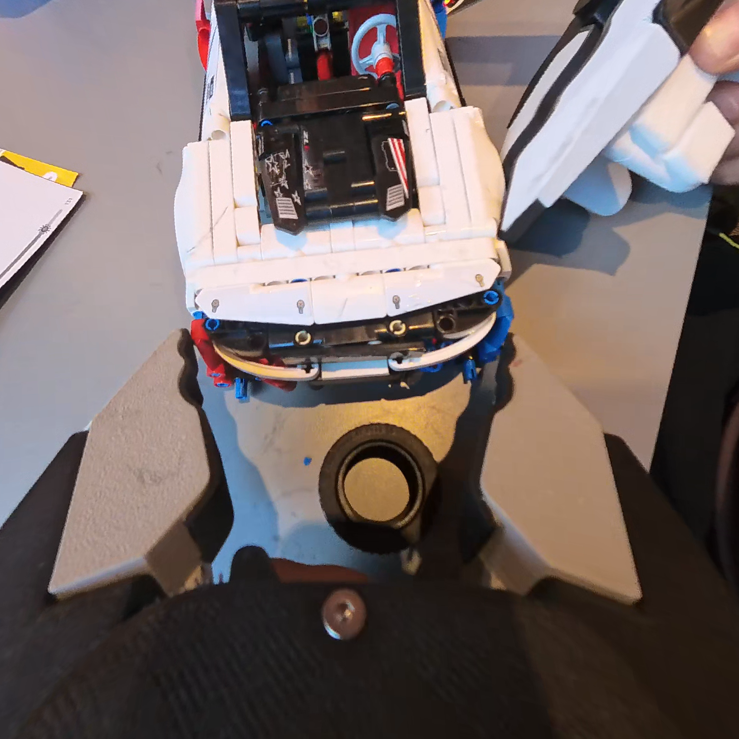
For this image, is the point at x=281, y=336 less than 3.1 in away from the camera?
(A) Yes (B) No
B
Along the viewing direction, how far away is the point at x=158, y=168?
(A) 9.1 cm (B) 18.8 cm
B
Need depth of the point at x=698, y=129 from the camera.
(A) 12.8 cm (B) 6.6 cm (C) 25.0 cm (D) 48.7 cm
A
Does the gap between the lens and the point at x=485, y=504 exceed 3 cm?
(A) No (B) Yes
B
